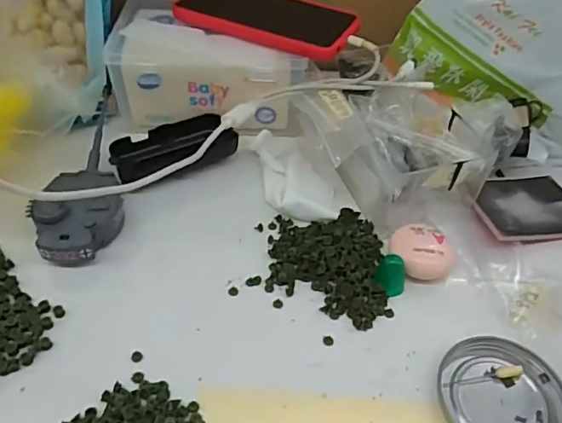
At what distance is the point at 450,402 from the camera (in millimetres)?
321

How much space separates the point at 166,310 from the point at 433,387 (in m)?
0.19

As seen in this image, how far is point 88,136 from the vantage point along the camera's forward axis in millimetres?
484

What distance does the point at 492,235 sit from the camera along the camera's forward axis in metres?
0.41

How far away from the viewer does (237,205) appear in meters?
0.43

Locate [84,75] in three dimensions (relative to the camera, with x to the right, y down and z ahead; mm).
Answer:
(-180, -125, 467)

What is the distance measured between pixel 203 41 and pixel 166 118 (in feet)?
0.27

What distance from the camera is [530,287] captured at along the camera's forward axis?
0.38 m

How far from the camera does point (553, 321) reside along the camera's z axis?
1.166 ft

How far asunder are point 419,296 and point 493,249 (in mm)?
78

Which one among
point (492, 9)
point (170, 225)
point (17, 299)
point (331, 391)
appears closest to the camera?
point (331, 391)

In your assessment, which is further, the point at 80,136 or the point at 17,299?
the point at 80,136

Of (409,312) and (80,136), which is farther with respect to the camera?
(80,136)

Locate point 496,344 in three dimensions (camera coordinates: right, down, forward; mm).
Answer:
(146, 90, 344)

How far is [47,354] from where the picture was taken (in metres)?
0.34

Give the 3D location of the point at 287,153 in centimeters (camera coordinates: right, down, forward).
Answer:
(0.6, -5.4, 46.8)

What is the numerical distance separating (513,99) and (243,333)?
0.36m

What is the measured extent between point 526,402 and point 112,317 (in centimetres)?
27.9

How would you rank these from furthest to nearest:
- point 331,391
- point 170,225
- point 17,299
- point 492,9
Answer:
point 492,9 > point 170,225 > point 17,299 > point 331,391

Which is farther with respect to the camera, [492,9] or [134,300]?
[492,9]

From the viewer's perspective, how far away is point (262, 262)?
1.294 ft

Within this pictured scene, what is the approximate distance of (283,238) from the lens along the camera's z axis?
15.98 inches

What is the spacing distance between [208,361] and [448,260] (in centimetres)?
18.7
